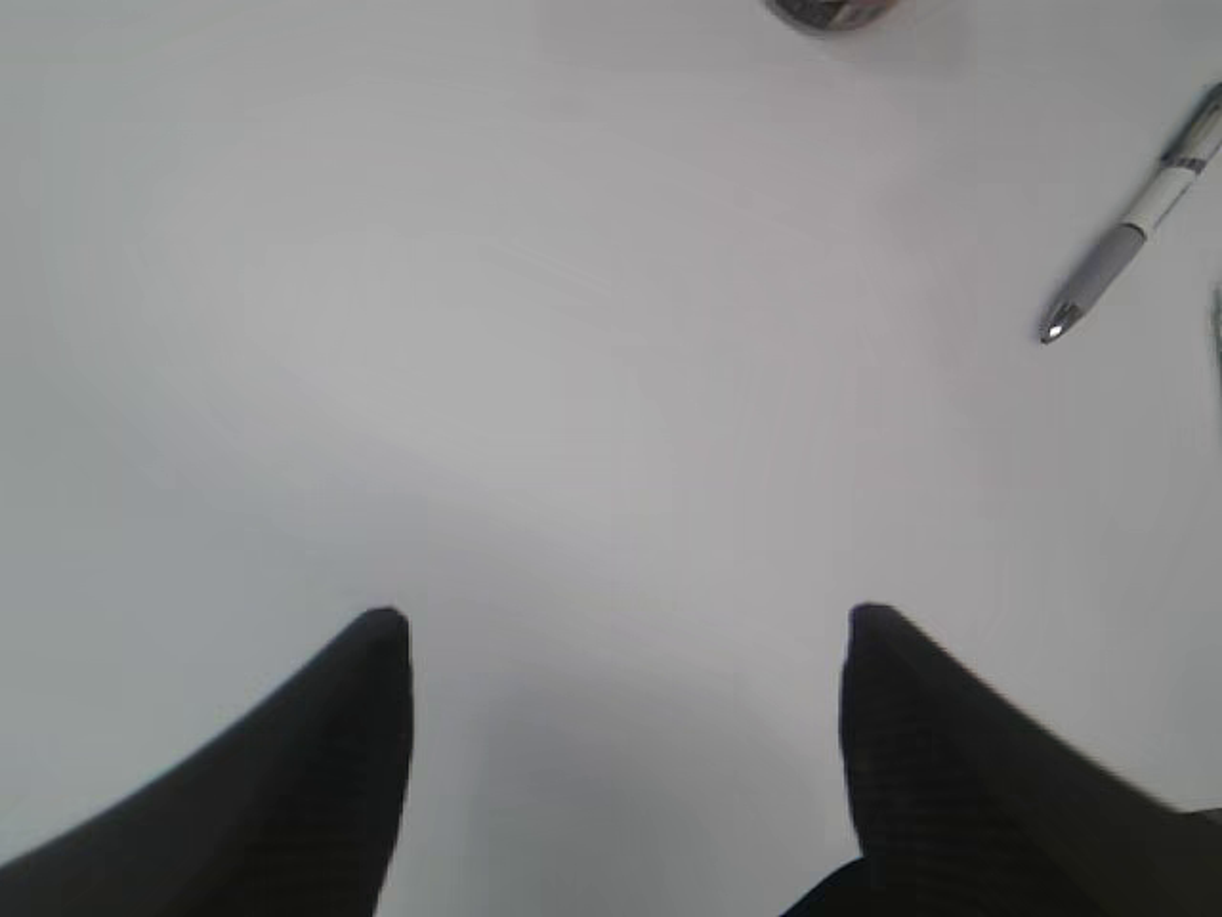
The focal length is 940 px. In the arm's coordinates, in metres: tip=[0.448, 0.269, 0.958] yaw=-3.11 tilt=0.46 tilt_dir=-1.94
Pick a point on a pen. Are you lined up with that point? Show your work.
Pen: at (1194, 148)
Going straight down, the gripper lands at: (511, 556)
Error right in the image ≈ 0.245 m
Error up in the image ≈ 0.147 m
Image right, in the arm's axes = (cos(yaw), sin(yaw)) = (cos(-3.11), sin(-3.11)) = (-1.000, -0.032)
Image up, in the arm's axes = (-sin(yaw), cos(yaw)) = (0.032, -1.000)
Move = error right · image right + error up · image up = 0.245 · (-1.000, -0.032) + 0.147 · (0.032, -1.000) = (-0.240, -0.155) m
Target = tip + move = (0.448, 0.269) + (-0.240, -0.155) = (0.208, 0.114) m
Length of the move = √((-0.240)² + (-0.155)²) = 0.286 m
Lined up (within 0.02 m)? 0.286 ≥ 0.02, so no
